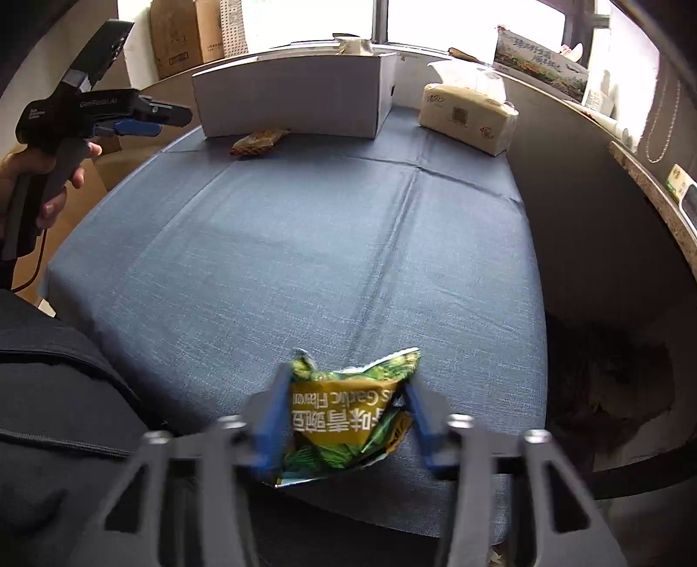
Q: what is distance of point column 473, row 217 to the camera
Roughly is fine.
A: 22 cm
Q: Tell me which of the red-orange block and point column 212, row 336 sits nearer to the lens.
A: not visible
